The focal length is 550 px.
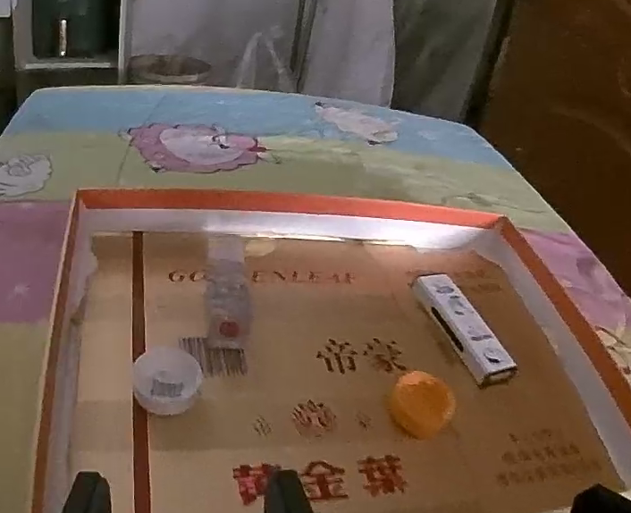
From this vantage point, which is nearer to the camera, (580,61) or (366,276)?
(366,276)

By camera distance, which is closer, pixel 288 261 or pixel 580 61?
pixel 288 261

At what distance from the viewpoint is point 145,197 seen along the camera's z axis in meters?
0.321

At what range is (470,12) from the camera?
1.341 metres

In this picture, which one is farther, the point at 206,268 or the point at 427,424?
the point at 206,268

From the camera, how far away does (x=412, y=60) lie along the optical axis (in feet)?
5.550

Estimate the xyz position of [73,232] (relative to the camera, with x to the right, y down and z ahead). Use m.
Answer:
(-0.133, -0.016, 0.285)

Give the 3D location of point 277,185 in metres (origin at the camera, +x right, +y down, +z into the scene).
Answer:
(-0.028, -0.056, 0.428)

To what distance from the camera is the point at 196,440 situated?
21.8 cm

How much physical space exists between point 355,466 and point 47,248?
0.716ft

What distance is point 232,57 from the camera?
6.631ft

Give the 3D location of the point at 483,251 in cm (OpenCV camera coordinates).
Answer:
(12.7, -0.7, 40.0)

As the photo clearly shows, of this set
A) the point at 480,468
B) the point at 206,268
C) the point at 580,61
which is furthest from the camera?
the point at 580,61

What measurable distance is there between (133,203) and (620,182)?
0.762m

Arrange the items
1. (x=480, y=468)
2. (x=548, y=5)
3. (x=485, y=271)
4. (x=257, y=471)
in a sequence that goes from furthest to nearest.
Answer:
(x=548, y=5) > (x=485, y=271) > (x=480, y=468) > (x=257, y=471)

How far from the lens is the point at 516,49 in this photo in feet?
3.556

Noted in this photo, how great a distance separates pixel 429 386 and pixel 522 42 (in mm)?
1030

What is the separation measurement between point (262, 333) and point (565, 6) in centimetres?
96.8

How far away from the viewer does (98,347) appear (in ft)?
0.808

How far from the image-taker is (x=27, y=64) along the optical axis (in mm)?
1468

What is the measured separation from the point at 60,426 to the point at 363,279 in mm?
203

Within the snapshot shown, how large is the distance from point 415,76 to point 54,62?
1.115m

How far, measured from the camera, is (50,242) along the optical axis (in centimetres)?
30.9
